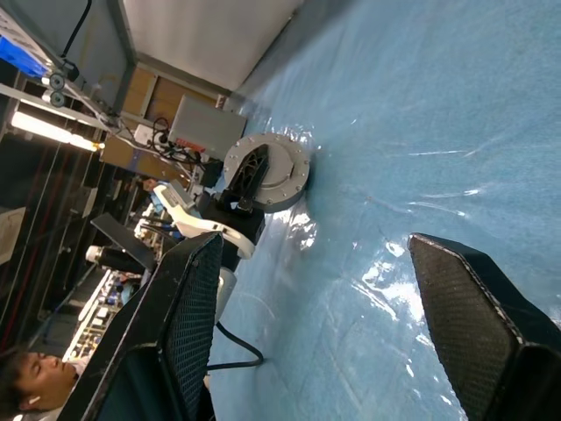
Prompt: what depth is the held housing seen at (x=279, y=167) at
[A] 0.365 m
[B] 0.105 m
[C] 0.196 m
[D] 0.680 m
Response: [A]

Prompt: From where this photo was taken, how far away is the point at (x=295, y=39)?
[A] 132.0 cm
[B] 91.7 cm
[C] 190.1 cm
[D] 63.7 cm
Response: [D]

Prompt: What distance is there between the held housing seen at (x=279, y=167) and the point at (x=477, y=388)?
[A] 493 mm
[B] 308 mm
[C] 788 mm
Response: [B]

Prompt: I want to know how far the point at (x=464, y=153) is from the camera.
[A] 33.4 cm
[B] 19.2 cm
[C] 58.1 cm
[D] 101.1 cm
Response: [B]

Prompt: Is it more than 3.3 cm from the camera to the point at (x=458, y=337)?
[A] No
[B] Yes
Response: [B]

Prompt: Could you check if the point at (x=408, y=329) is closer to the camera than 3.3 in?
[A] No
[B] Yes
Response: [A]

